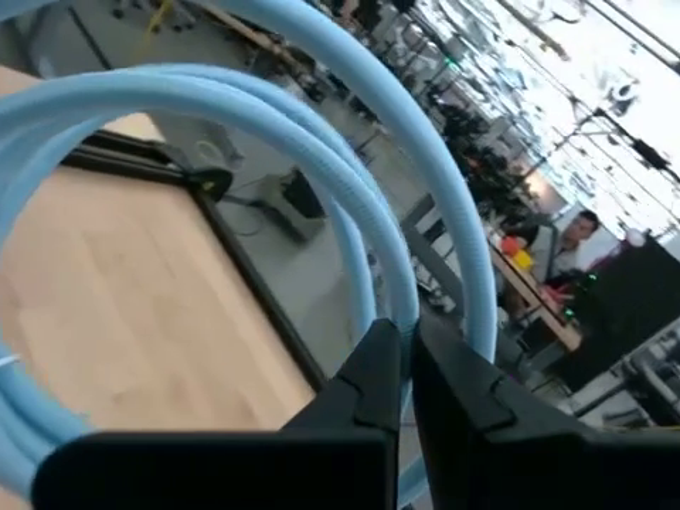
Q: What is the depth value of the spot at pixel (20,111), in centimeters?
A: 8.4cm
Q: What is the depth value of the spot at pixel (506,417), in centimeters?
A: 5.9cm
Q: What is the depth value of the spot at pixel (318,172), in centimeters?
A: 9.0cm
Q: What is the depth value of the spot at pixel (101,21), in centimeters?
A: 301.3cm
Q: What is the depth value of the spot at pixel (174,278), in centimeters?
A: 56.7cm
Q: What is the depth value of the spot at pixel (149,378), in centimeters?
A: 44.3cm
